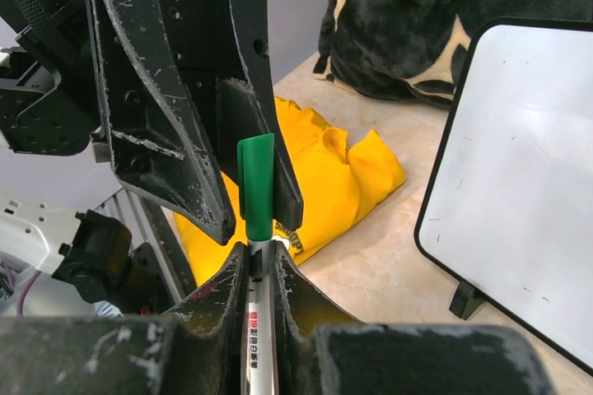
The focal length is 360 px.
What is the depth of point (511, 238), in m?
0.270
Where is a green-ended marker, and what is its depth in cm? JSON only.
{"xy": [255, 147], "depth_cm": 13.0}
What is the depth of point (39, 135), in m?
0.256
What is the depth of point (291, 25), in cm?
73.1
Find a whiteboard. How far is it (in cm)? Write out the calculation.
Position in the image: (520, 218)
Opposite edges: (518, 22), (518, 318)
Span in the image = 318 − 22 = 296 px
Physical span ≈ 21.7 cm
Distance = focal length × physical span / span in the image = 360 × 21.7 / 296 = 26.4 cm
